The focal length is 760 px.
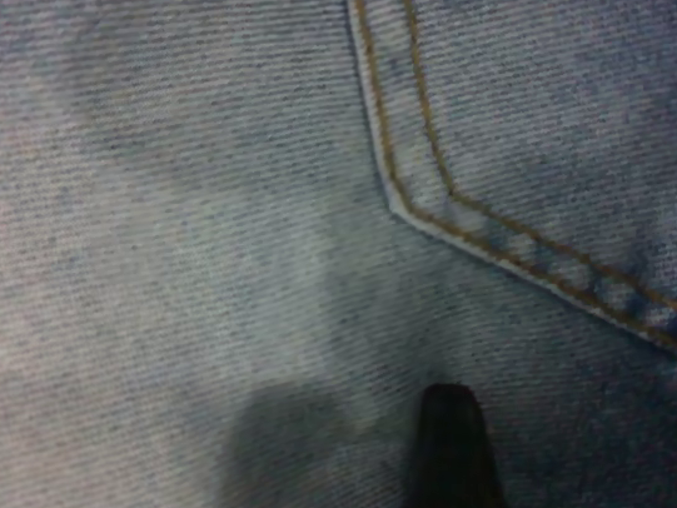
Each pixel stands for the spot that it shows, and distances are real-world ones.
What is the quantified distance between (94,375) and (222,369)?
0.73 inches

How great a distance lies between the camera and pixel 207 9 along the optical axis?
114 millimetres

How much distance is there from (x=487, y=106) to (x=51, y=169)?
0.217ft

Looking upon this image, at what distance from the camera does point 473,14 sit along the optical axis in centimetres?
11.9

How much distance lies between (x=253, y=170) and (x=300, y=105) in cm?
1.2

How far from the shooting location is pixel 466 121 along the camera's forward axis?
0.393 ft

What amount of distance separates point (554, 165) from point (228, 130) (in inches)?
2.02

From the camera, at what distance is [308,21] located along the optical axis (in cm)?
11.6

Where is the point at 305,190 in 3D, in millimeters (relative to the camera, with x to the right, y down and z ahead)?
(-5, -10, 117)

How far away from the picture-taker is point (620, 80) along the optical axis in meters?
0.123

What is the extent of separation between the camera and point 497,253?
121mm

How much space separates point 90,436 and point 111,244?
2.9 centimetres

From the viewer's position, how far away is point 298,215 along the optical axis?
11.7 centimetres

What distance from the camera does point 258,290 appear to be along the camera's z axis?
11.7cm

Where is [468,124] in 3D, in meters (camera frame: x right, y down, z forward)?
(0.020, -0.020, 0.120)

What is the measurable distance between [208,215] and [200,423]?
32 mm

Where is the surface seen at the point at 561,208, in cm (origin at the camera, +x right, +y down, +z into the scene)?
(3.5, -0.7, 12.3)

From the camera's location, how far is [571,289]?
12.3cm
